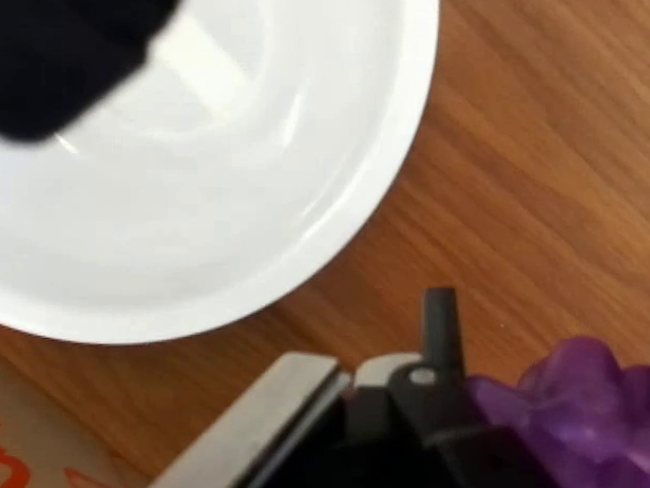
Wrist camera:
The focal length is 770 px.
The photo places the bowl at pixel x=349, y=216 at a depth of 25.4 cm.
The photo places the surface at x=177, y=396 at a depth of 33.7 cm.
The photo places the surface at x=494, y=225 at a depth of 30.5 cm.
